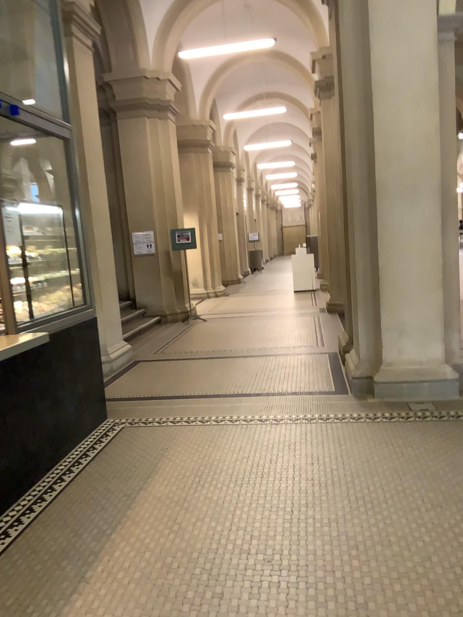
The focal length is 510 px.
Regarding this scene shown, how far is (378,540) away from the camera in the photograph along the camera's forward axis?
8.03 ft

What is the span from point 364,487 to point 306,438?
2.67 ft

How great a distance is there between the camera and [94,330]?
447cm

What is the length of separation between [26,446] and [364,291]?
3.00 meters

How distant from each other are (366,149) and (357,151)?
93 millimetres

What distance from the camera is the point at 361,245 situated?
452 cm

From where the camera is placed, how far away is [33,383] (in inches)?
133

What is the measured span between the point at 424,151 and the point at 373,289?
1.23 m

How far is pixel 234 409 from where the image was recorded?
4.54 m

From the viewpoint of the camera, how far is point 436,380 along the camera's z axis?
4.51 m

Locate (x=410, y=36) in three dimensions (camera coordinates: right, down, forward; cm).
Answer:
(146, -223, 421)

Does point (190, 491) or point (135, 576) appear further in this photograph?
point (190, 491)

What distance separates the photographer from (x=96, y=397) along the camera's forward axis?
446 centimetres

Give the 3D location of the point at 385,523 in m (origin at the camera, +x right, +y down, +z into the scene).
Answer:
(0.77, 1.09, 2.58)

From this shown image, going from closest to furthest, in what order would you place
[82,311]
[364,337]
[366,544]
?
[366,544]
[82,311]
[364,337]

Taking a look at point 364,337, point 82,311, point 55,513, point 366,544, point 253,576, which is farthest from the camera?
point 364,337

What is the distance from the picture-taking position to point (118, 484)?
10.6 feet

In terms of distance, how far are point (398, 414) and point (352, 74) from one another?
9.67 ft

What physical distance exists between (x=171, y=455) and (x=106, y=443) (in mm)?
628

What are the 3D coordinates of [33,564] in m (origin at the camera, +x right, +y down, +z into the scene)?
(-0.96, 1.24, 2.47)

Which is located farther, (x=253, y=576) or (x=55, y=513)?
(x=55, y=513)

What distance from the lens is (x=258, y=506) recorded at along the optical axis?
9.32 feet

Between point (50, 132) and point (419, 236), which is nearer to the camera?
point (50, 132)
